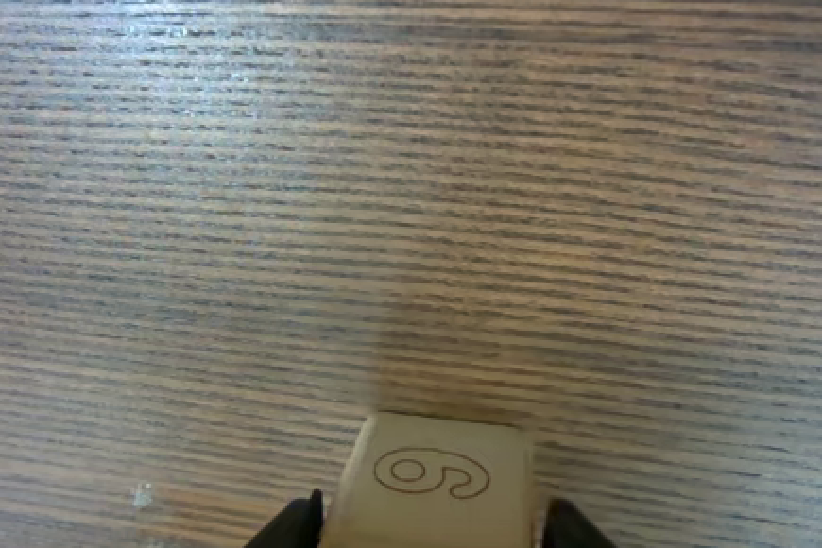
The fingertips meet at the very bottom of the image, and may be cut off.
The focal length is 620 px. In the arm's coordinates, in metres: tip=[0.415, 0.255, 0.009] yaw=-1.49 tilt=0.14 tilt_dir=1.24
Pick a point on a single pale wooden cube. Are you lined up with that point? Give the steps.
Single pale wooden cube: at (443, 513)
Going straight down, the gripper lands at: (447, 450)
Error right in the image ~ 0.002 m
Error up in the image ~ 0.009 m (measured parallel to the ground, though from here the point appears below the landing spot)
Image right, in the arm's axes = (cos(yaw), sin(yaw)) = (cos(-1.49), sin(-1.49)) = (0.081, -0.997)
Image up, in the arm's axes = (-sin(yaw), cos(yaw)) = (0.997, 0.081)
Move = error right * image right + error up * image up = 0.002 * (0.081, -0.997) + 0.009 * (0.997, 0.081) = (0.009, -0.001) m
Target = tip + move = (0.415, 0.255) + (0.009, -0.001) = (0.424, 0.254) m
Length of the move = sqrt(0.009**2 + (-0.001)**2) = 0.009 m
Lined up (within 0.02 m)? 0.009 < 0.02, so yes
